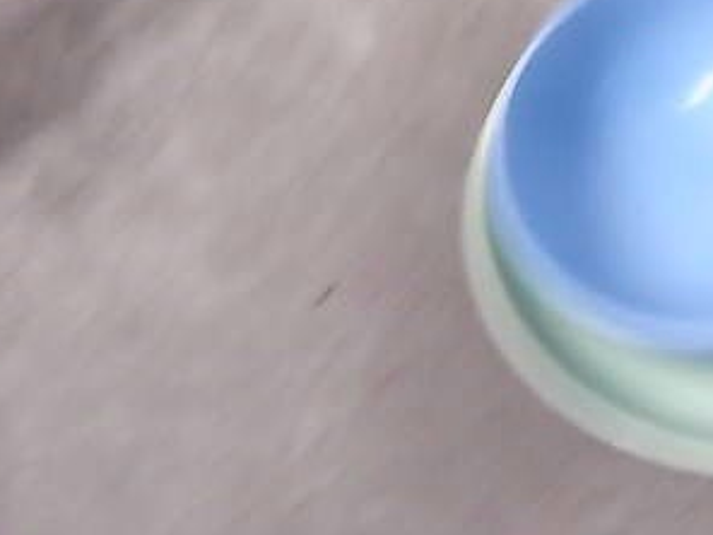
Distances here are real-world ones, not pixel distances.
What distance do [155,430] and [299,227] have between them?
0.288 feet

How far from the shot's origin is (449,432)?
34.1 cm

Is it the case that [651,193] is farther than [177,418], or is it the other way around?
[177,418]

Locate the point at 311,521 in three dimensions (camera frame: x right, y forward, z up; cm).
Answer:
(-1.4, 34.2, -8.0)

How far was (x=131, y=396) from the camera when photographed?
393 mm

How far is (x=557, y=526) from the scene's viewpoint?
31.2cm

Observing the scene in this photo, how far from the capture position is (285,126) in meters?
0.431

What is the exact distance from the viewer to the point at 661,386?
31.5 centimetres

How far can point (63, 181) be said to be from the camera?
1.506 ft

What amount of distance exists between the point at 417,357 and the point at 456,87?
0.111 metres

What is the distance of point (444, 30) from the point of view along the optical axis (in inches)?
16.86

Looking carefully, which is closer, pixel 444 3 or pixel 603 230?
pixel 603 230

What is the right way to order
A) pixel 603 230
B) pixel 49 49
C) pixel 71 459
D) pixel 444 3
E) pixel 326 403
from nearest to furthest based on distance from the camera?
1. pixel 603 230
2. pixel 326 403
3. pixel 71 459
4. pixel 444 3
5. pixel 49 49

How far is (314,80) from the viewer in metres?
0.439

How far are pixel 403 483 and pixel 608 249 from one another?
9.7 centimetres

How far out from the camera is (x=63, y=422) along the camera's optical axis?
1.303 feet

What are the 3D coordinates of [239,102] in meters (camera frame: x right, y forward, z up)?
(-0.045, 0.447, 0.064)

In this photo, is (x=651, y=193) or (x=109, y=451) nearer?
(x=651, y=193)

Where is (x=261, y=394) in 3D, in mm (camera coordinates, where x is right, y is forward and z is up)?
(-32, 374, -43)

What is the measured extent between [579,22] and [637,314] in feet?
0.309

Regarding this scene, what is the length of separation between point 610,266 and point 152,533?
0.171 meters

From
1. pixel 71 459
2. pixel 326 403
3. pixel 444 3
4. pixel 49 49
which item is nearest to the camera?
pixel 326 403

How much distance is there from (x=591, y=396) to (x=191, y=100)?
0.218 m
